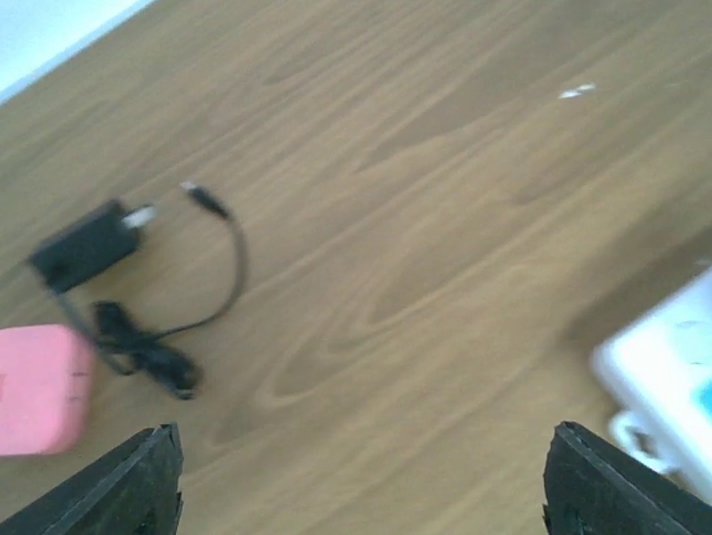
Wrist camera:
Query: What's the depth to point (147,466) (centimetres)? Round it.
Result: about 8cm
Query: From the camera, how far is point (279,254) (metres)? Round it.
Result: about 0.29m
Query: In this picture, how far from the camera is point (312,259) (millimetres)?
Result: about 281mm
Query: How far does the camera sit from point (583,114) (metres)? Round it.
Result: about 0.29m
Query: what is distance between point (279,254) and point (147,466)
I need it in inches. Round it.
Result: about 8in
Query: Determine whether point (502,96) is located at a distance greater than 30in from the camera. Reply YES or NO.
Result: NO
